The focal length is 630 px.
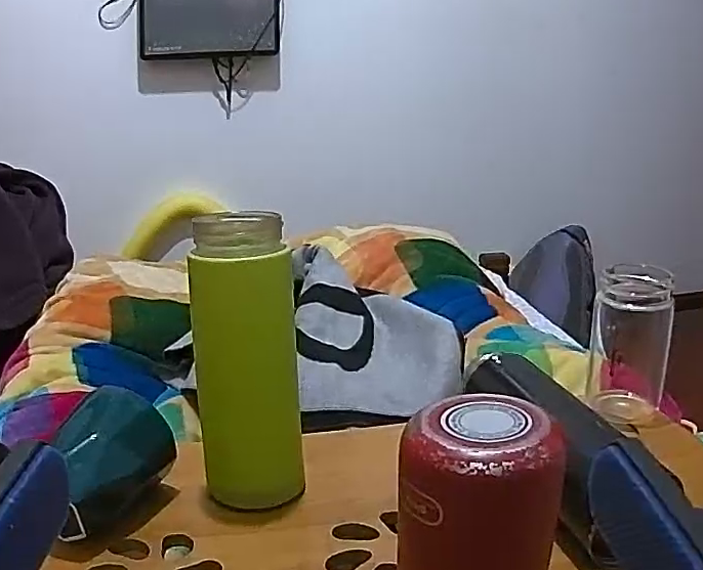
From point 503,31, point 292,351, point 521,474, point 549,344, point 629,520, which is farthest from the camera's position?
point 503,31

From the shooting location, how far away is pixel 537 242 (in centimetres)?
215.9

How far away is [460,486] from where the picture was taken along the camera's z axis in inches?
7.75

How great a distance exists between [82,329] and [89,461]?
1.878ft

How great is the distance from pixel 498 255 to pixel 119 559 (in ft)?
4.111

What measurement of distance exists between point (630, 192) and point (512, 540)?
2.270 metres

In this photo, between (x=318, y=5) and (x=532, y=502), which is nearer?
(x=532, y=502)

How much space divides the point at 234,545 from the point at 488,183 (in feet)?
6.082

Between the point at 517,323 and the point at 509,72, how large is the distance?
50.32 inches

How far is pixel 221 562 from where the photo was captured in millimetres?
329

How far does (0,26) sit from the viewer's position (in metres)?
1.553

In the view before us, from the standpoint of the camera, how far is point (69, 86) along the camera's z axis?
65.63 inches

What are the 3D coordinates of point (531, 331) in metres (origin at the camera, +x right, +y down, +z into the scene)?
(0.270, 0.070, 0.921)

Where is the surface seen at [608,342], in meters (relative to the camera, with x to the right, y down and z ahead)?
(0.205, 0.047, 0.473)

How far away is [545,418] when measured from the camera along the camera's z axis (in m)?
0.218

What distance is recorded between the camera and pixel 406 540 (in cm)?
21.7

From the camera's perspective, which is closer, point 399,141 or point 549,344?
point 549,344

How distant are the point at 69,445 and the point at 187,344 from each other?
419 mm

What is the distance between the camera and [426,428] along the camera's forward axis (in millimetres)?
217

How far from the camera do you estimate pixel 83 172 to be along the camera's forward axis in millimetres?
1756

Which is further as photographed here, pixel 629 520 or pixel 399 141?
pixel 399 141

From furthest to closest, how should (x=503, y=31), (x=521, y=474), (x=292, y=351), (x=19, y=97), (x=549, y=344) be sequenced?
(x=503, y=31) → (x=19, y=97) → (x=549, y=344) → (x=292, y=351) → (x=521, y=474)

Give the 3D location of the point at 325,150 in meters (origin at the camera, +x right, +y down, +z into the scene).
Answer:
(-0.079, -0.411, 1.904)
